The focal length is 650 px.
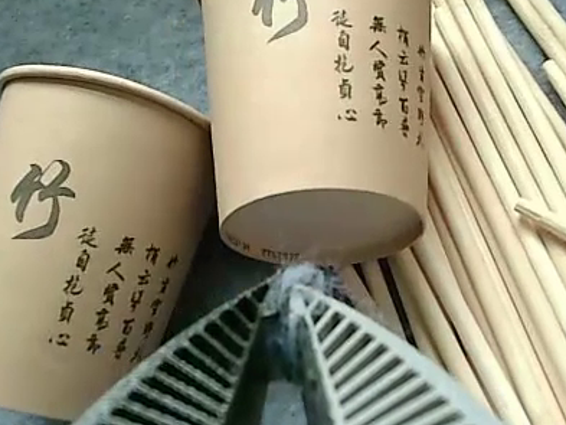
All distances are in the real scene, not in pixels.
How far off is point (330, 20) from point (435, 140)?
0.224ft

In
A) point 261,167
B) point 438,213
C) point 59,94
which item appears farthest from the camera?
point 438,213

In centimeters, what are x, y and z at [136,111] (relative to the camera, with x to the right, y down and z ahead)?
(-3.9, -2.7, 17.5)

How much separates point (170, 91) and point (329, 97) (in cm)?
12.2

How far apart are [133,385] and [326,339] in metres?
0.03

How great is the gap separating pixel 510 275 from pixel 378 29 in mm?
79

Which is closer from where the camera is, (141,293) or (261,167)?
(261,167)

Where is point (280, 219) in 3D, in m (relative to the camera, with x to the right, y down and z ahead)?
(-0.001, 0.002, 0.158)

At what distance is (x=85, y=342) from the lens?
16.7 centimetres

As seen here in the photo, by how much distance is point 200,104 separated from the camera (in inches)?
9.83

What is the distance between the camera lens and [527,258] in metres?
0.18

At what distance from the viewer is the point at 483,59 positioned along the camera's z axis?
21.6cm

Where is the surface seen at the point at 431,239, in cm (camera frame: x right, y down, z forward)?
(4.4, 0.8, 19.2)

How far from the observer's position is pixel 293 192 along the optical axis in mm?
146

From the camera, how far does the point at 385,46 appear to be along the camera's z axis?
0.16 meters

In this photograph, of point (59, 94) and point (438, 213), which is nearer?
point (59, 94)

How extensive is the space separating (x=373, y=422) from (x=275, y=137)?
0.08m

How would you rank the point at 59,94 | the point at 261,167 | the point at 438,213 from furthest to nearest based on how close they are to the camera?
1. the point at 438,213
2. the point at 59,94
3. the point at 261,167

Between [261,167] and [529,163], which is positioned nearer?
[261,167]

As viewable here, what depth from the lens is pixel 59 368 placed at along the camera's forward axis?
0.538ft

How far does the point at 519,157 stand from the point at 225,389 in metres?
0.13

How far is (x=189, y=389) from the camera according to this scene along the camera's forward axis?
10.1cm

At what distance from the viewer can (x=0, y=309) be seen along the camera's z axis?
0.16m
